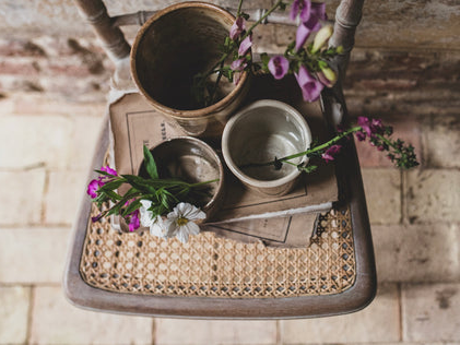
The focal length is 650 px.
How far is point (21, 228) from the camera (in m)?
1.284
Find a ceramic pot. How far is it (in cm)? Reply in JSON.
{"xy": [181, 61], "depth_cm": 80.2}
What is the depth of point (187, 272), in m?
0.853
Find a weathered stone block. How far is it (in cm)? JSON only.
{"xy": [214, 332], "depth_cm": 124.8}
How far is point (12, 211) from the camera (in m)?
1.290
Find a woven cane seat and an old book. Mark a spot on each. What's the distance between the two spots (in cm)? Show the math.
Woven cane seat: pixel (225, 266), depth ≈ 85.2 cm
Old book: pixel (238, 198), depth ≈ 80.9 cm
Gap in the image plane ≈ 9.7 cm
Depth gap = 85.2 − 80.9 = 4.3 cm
Straight-line distance = √(gap in the image plane² + depth gap²) = √(9.7² + 4.3²) = 10.6 cm
